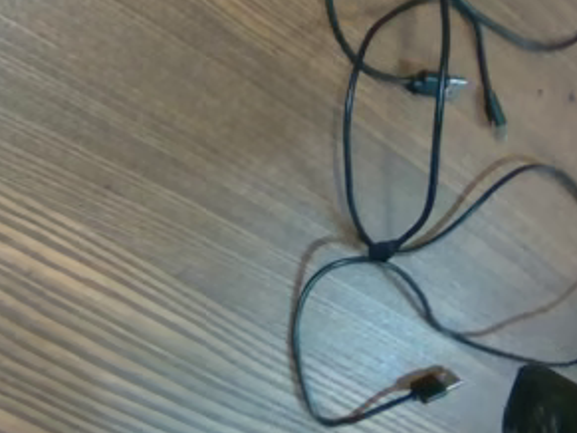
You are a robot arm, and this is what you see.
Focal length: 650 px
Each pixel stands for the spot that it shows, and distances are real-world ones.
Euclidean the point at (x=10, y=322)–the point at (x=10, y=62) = 5 inches
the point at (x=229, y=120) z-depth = 13 inches
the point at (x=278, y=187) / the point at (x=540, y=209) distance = 7 inches
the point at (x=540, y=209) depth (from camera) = 17 inches
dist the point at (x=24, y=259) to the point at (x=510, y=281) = 12 inches
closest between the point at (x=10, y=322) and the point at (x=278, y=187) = The point at (x=10, y=322)
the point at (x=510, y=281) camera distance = 17 inches
